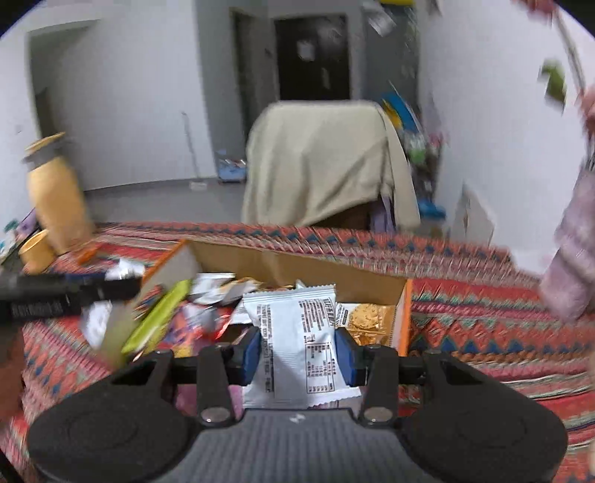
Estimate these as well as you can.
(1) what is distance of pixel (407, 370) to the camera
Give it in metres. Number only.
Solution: 0.084
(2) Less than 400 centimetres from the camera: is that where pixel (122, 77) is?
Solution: yes
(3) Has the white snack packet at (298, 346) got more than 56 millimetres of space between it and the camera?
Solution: yes
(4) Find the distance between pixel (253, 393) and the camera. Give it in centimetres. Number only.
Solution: 12.1
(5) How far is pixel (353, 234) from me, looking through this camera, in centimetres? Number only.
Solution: 49.5
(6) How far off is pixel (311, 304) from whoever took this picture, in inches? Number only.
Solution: 5.5
